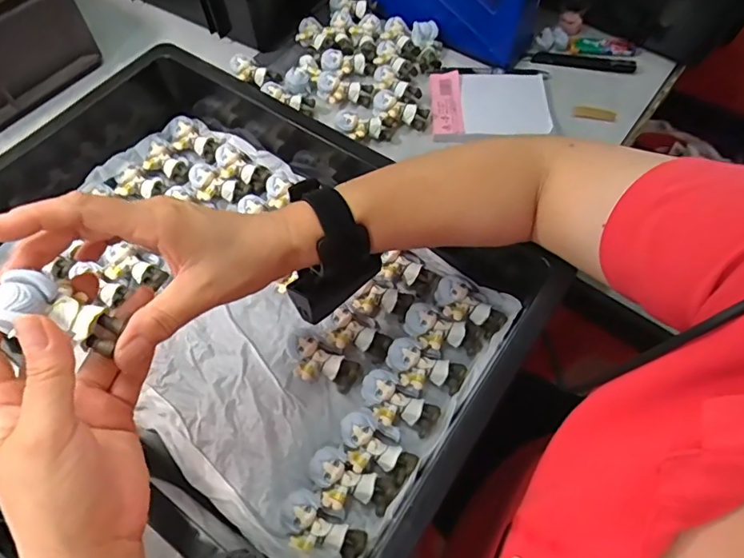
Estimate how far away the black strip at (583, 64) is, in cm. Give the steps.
Endpoints: (531, 56), (637, 67)
Physical size ≈ 11.3 cm
Size in pixels = √((637 - 531)² + (67 - 56)²) = 107 px
Focal length ≈ 500 px
Distance from the camera = focal length · physical size / size in pixels = 500 · 11.3 / 107 = 52.8 cm
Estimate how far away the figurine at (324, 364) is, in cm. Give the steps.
Endpoints: (296, 342), (359, 378)
Physical size ≈ 5.7 cm
Size in pixels = √((359 - 296)² + (378 - 342)²) = 73 px
Distance from the camera = focal length · physical size / size in pixels = 500 · 5.7 / 73 = 39.0 cm
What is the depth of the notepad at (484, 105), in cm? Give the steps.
Endpoints: (431, 109), (549, 100)
Physical size ≈ 12.4 cm
Size in pixels = √((549 - 431)² + (109 - 100)²) = 118 px
Distance from the camera = focal length · physical size / size in pixels = 500 · 12.4 / 118 = 52.5 cm
